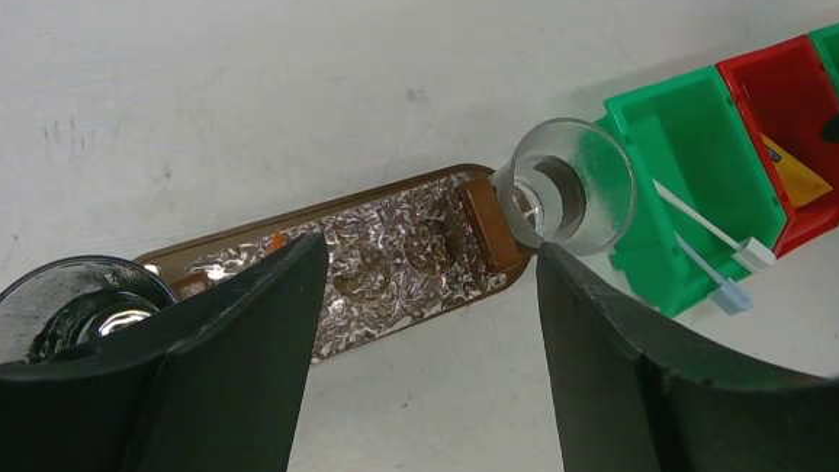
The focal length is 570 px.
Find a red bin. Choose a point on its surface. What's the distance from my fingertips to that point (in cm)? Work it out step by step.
Where the fingertips would meet: pixel (429, 250), depth ≈ 14.9 cm
Red bin: pixel (781, 87), depth ≈ 54.4 cm
Forward = object depth - fingertip depth = 54.4 - 14.9 = 39.5 cm
Right of the fingertips ≈ 32.5 cm
Down from the fingertips ≈ -11.0 cm
Straight-line distance = √(forward² + right² + down²) = √(39.5² + 32.5² + (-11.0)²) = 52.3 cm
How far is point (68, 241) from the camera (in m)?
0.365
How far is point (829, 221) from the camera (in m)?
0.526
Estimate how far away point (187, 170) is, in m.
0.399
